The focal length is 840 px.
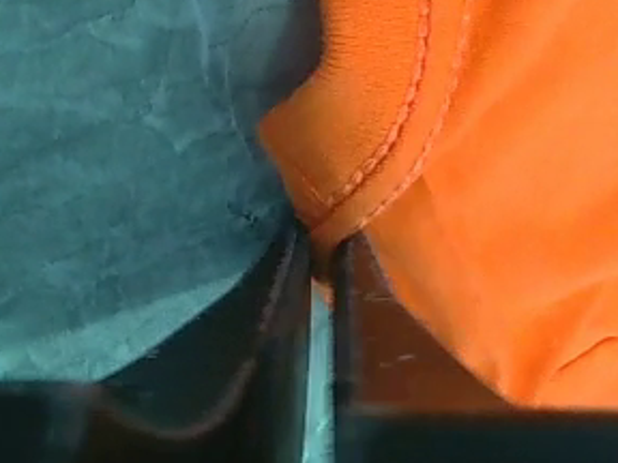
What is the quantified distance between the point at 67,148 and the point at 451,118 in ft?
0.202

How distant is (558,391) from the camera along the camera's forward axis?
21.4cm

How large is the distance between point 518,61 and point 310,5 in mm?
37

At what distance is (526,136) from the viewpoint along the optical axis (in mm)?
153

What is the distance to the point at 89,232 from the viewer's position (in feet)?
0.445

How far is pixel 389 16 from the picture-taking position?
0.402 feet

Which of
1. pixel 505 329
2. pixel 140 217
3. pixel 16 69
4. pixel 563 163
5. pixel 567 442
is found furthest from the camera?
pixel 505 329

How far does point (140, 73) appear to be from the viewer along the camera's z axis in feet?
0.400

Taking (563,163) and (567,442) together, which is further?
(563,163)

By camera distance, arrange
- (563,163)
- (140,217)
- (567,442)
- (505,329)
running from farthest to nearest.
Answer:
(505,329), (563,163), (140,217), (567,442)

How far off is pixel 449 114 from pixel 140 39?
5.2cm

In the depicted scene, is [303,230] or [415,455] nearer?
[415,455]

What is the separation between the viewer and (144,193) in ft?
0.443

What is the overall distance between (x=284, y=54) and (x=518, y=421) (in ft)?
0.336

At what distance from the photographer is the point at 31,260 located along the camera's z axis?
13.5 centimetres

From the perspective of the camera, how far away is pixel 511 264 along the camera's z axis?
17.5cm

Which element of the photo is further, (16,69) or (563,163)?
(563,163)

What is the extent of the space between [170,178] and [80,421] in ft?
0.331

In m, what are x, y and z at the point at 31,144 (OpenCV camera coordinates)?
(-0.040, -0.013, 0.122)

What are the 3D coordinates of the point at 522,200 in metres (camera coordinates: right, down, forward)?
(0.042, -0.006, 0.164)

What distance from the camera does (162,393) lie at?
0.078 metres

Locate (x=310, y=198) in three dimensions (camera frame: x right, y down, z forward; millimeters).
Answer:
(0, -6, 141)
